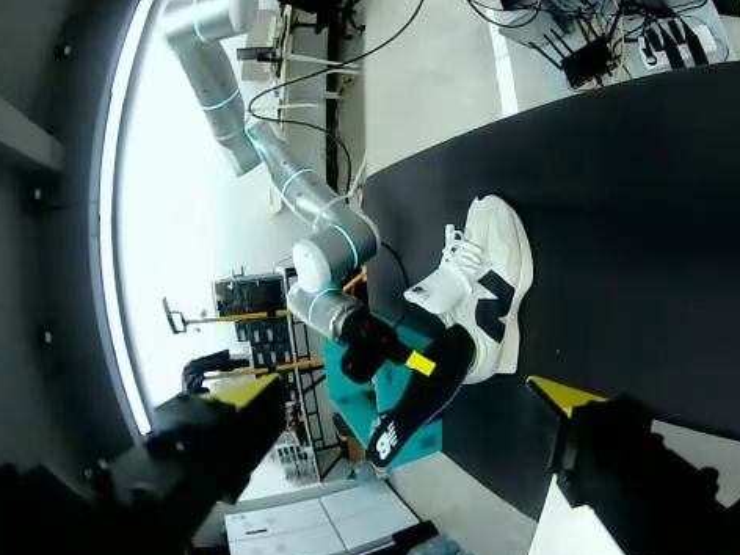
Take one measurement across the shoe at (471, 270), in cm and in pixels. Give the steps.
Physical span ~ 20.0 cm
Edge pixels: (445, 233), (520, 340)
Apparent span = sqrt((520 - 445)**2 + (340 - 233)**2) = 131 px
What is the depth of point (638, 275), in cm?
30.7
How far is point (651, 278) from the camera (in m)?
0.292
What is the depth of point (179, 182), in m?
2.659
